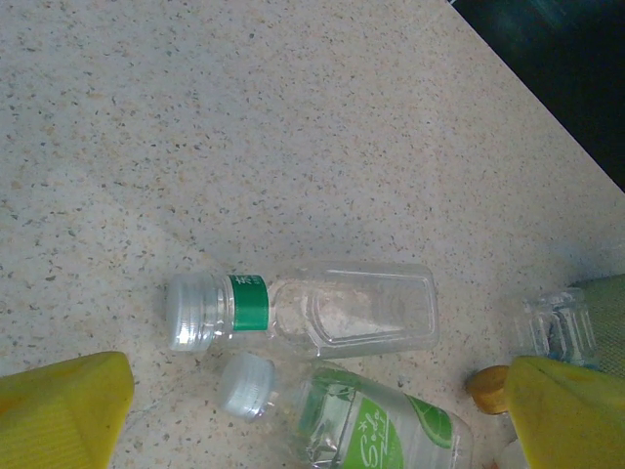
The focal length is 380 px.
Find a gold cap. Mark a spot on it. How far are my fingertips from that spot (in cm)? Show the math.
Where the fingertips would meet: pixel (317, 373), depth ≈ 9.3 cm
Gold cap: pixel (484, 386), depth ≈ 29.5 cm
Ahead = object depth - fingertip depth = 29.5 - 9.3 = 20.2 cm
Right of the fingertips ≈ 13.4 cm
Down from the fingertips ≈ 8.5 cm
Straight-line distance = sqrt(ahead^2 + right^2 + down^2) = sqrt(20.2^2 + 13.4^2 + 8.5^2) = 25.7 cm
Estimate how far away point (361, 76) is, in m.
0.345
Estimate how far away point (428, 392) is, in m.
0.301
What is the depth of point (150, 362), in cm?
21.1
